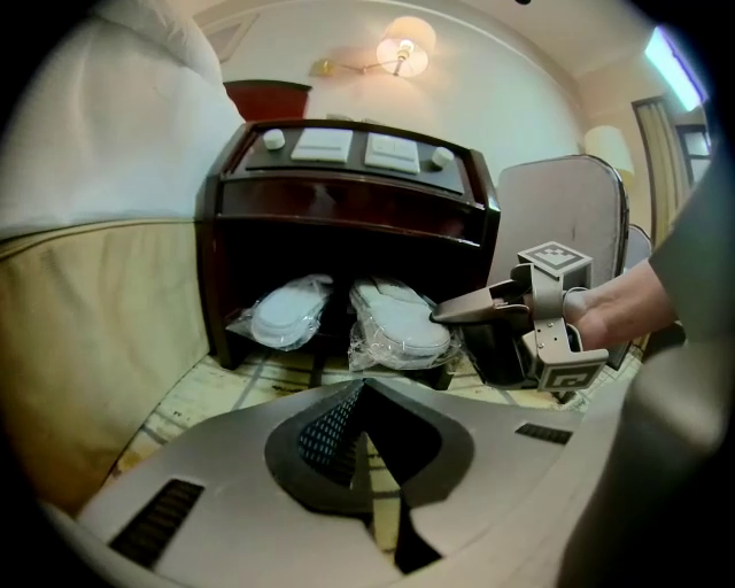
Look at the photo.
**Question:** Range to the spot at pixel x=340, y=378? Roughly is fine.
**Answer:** 34 cm.

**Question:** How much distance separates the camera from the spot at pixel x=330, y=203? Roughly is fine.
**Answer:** Somewhere near 23 cm.

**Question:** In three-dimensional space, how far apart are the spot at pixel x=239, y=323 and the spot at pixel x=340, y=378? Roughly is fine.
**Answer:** They're about 22 cm apart.

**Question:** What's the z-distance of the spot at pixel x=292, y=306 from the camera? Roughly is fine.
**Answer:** 28 cm from the camera.

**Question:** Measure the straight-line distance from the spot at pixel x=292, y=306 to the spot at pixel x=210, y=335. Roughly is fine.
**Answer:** Straight line: 22 cm.

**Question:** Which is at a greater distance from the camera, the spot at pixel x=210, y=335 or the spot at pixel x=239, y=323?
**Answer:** The spot at pixel x=210, y=335.

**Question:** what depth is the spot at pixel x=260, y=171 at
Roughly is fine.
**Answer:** About 22 cm.

